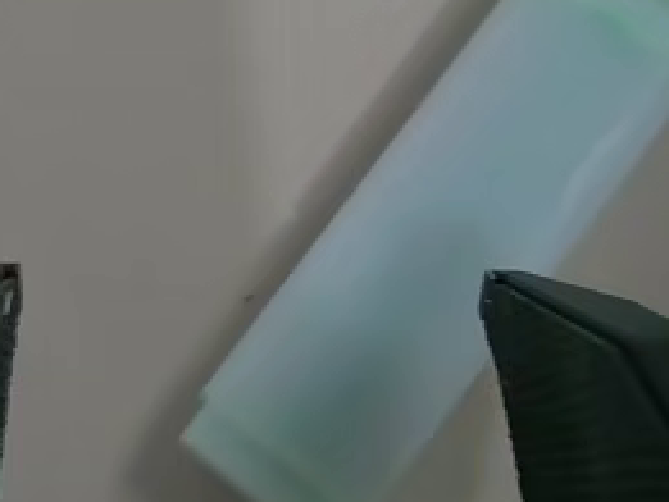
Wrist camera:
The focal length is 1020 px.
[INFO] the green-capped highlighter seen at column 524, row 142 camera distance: 121 millimeters
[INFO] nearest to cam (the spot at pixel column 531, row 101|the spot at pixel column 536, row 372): the spot at pixel column 536, row 372
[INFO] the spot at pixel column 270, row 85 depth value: 142 millimeters
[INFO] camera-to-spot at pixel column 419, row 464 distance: 124 millimeters
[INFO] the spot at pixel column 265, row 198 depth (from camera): 137 millimeters
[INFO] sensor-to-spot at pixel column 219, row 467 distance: 120 millimeters
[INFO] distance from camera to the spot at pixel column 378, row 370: 117 millimeters
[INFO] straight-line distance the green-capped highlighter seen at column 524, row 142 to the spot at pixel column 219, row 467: 52 millimeters
